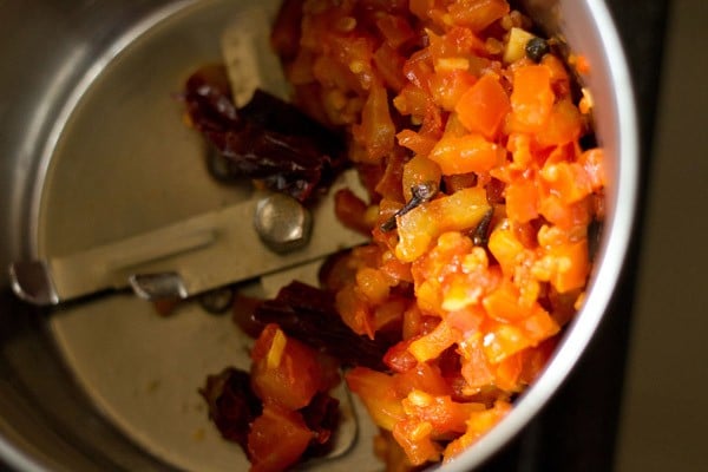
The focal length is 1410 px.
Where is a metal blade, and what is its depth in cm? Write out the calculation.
Position in the image: (183, 255)
Edges: (13, 287), (360, 234)
Span in pixels = √((360 - 13)² + (287 - 234)²) = 351 px
Actual span ≈ 6.3 cm
Distance from the camera = focal length × actual span / span in pixels = 1410 × 6.3 / 351 = 25.3 cm
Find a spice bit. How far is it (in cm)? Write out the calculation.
Position in the image: (414, 202)
Edges: (381, 230), (434, 182)
Span in pixels = √((434 - 381)² + (230 - 182)²) = 72 px
Actual span ≈ 1.2 cm
Distance from the camera = focal length × actual span / span in pixels = 1410 × 1.2 / 72 = 23.5 cm
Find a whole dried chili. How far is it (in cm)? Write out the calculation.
Position in the image: (263, 136)
Edges: (185, 89), (333, 177)
Span in pixels = √((333 - 185)² + (177 - 89)²) = 172 px
Actual span ≈ 3.1 cm
Distance from the camera = focal length × actual span / span in pixels = 1410 × 3.1 / 172 = 25.4 cm
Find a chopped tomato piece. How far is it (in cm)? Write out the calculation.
Position in the image: (283, 369)
Edges: (262, 332), (305, 405)
Span in pixels = √((305 - 262)² + (405 - 332)²) = 85 px
Actual span ≈ 1.4 cm
Distance from the camera = focal length × actual span / span in pixels = 1410 × 1.4 / 85 = 23.2 cm
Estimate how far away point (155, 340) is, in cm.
25.9
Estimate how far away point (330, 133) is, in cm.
25.4
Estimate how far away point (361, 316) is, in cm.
23.7
